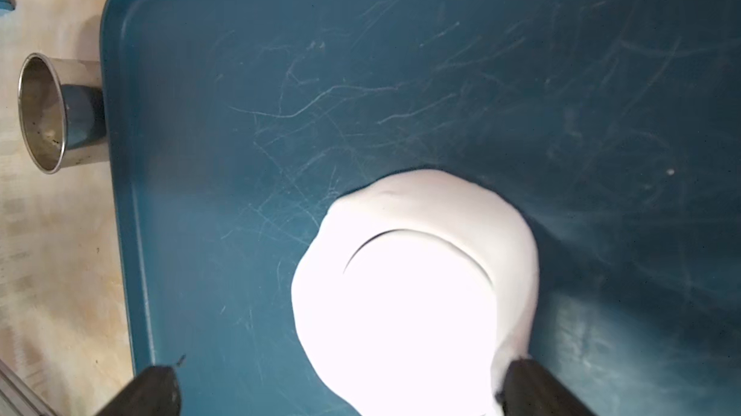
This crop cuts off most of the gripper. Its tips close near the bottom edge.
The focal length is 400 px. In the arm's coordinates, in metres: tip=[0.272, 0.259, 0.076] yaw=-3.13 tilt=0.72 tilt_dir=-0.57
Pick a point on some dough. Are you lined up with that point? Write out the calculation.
Dough: at (413, 286)
Going straight down, the gripper lands at: (431, 310)
Offset right in the picture ≈ -0.007 m
Offset up in the picture ≈ 0.006 m
Picture right, in the arm's axes = (cos(yaw), sin(yaw)) = (cos(-3.13), sin(-3.13)) = (-1.000, -0.012)
Picture up, in the arm's axes = (-sin(yaw), cos(yaw)) = (0.012, -1.000)
Move = offset right × picture right + offset up × picture up = -0.007 × (-1.000, -0.012) + 0.006 × (0.012, -1.000) = (0.007, -0.006) m
Goal = tip + move = (0.272, 0.259) + (0.007, -0.006) = (0.279, 0.253) m
Distance to move = √(0.007² + (-0.006)²) = 0.009 m
Lined up (within 0.02 m)? 0.009 < 0.02, so yes
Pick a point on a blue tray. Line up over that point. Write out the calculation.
Blue tray: at (591, 10)
Going straight down, the gripper lands at: (431, 310)
Offset right in the picture ≈ 0.041 m
Offset up in the picture ≈ 0.088 m
Picture right, in the arm's axes = (cos(yaw), sin(yaw)) = (cos(-3.13), sin(-3.13)) = (-1.000, -0.012)
Picture up, in the arm's axes = (-sin(yaw), cos(yaw)) = (0.012, -1.000)
Move = offset right × picture right + offset up × picture up = 0.041 × (-1.000, -0.012) + 0.088 × (0.012, -1.000) = (-0.040, -0.088) m
Goal = tip + move = (0.272, 0.259) + (-0.040, -0.088) = (0.232, 0.171) m
Distance to move = √((-0.040)² + (-0.088)²) = 0.097 m
Lined up to begin with (within 0.02 m)? 0.097 ≥ 0.02, so no
